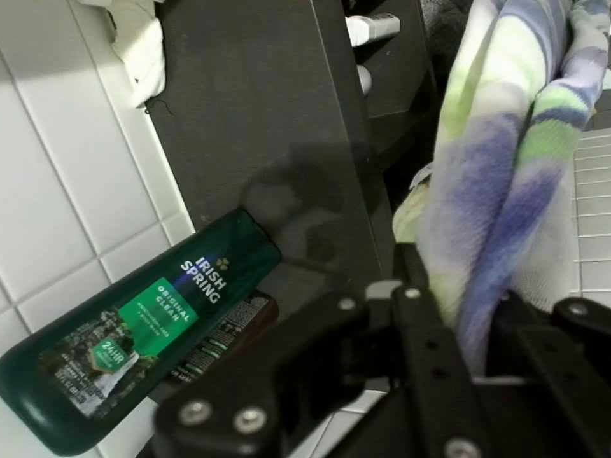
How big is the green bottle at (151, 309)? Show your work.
True size ≈ 23.1 cm
Opposite edges: (24, 421), (253, 221)
Size in pixels = √((253 − 24)² + (421 − 221)²) = 304 px
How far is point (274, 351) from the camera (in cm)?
10.1
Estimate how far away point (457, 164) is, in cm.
13.8
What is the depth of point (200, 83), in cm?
41.0
